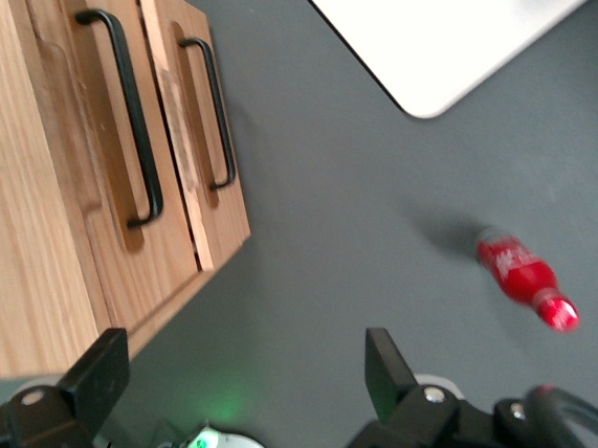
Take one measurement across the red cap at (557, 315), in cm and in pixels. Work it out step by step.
Real size ≈ 2.8 cm
Edges: (548, 325), (571, 303)
Apparent size = √((571 − 548)² + (325 − 303)²) = 32 px
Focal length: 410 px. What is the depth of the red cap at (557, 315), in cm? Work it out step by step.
Distance from the camera = focal length × real size / apparent size = 410 × 2.8 / 32 = 35.9 cm
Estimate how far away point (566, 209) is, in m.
0.50
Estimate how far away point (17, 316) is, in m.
0.29
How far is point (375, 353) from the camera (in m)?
0.12
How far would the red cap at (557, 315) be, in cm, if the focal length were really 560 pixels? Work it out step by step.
Distance from the camera = focal length × real size / apparent size = 560 × 2.8 / 32 = 49.0 cm
